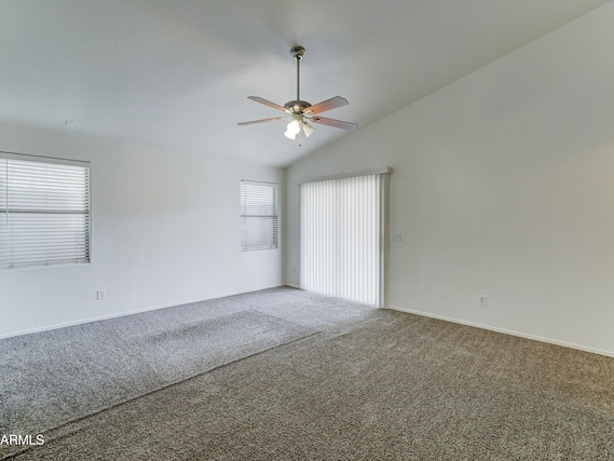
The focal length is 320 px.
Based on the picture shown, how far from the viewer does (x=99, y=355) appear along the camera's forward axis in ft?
10.8

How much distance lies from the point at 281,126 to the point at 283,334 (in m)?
2.95

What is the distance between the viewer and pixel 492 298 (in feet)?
13.0

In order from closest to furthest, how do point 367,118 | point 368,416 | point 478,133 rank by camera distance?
point 368,416, point 478,133, point 367,118

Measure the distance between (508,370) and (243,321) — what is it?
3127 mm

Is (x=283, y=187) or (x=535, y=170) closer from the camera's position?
(x=535, y=170)

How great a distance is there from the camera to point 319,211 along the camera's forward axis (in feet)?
19.8

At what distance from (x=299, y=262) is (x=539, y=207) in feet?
13.6

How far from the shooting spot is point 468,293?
4.17m

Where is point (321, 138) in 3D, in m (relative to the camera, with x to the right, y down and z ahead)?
(0.24, -1.58, 5.44)

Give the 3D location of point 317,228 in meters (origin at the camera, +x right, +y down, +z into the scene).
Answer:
(0.21, -0.04, 6.08)

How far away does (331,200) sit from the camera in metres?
5.81

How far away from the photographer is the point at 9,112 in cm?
355

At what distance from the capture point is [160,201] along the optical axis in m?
5.01

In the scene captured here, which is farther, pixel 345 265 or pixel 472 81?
pixel 345 265

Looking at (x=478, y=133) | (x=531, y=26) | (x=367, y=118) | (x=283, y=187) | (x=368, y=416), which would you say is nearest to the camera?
(x=368, y=416)

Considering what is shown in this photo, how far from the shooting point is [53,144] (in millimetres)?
4105

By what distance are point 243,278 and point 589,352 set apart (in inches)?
200

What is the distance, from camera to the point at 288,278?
6.75 meters

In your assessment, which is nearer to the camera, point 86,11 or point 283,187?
point 86,11

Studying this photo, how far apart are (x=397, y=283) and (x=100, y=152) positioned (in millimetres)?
4688

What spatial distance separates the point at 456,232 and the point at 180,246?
13.9 feet

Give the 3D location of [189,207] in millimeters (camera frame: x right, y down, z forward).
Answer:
(-1973, -381, 5355)
